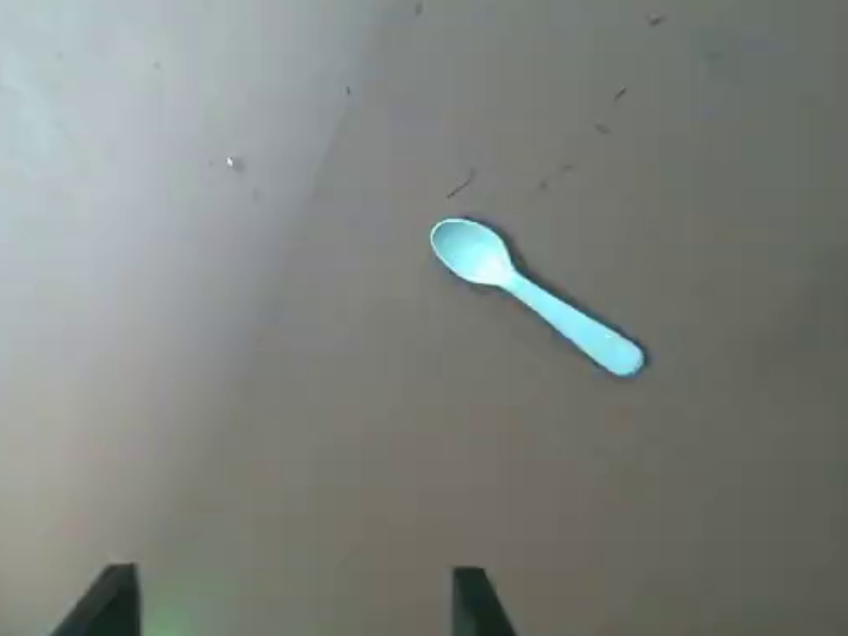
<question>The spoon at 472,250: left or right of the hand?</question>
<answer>Right</answer>
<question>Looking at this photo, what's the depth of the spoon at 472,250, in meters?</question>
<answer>0.407 m</answer>
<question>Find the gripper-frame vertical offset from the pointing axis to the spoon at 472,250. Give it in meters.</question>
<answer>Up by 0.089 m</answer>
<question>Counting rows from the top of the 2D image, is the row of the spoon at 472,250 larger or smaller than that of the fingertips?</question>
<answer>Smaller</answer>
